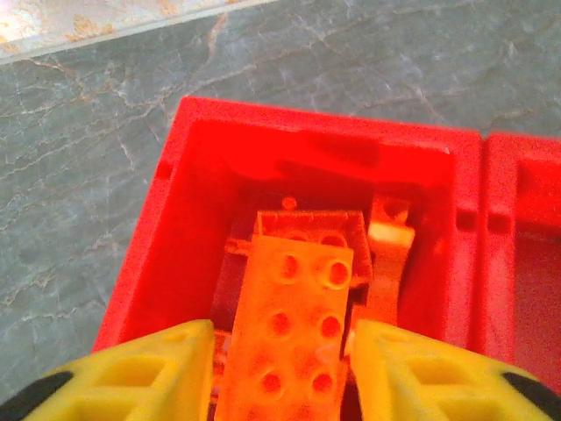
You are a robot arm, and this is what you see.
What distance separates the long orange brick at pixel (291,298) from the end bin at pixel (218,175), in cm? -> 6.9 cm
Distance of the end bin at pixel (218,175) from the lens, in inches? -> 6.5 in
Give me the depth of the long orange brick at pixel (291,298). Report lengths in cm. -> 13.4 cm
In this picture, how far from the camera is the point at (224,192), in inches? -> 7.0 in
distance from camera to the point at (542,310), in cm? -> 16.9 cm
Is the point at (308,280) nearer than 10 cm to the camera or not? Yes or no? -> No
